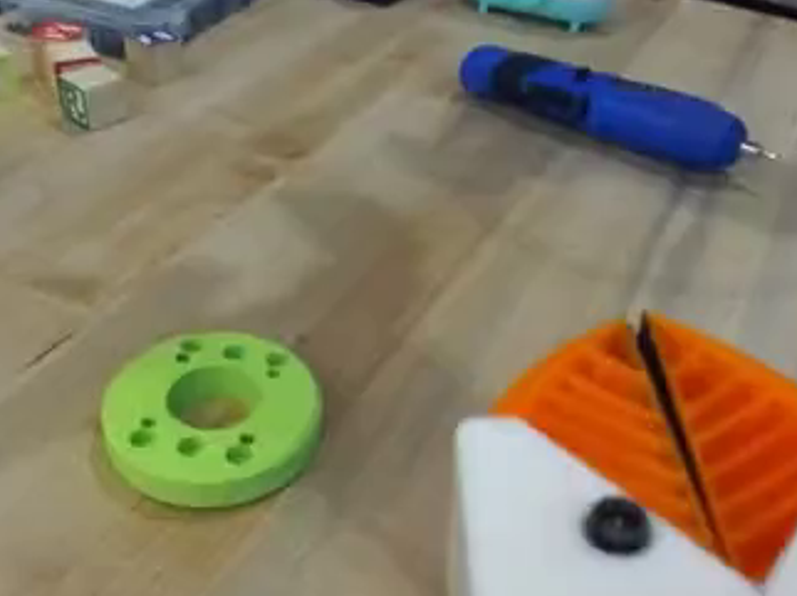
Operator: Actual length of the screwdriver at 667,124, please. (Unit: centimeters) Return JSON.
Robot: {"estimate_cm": 23.3}
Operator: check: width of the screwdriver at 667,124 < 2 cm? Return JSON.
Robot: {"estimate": false}
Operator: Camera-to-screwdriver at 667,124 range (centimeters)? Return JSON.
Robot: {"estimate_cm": 59.2}
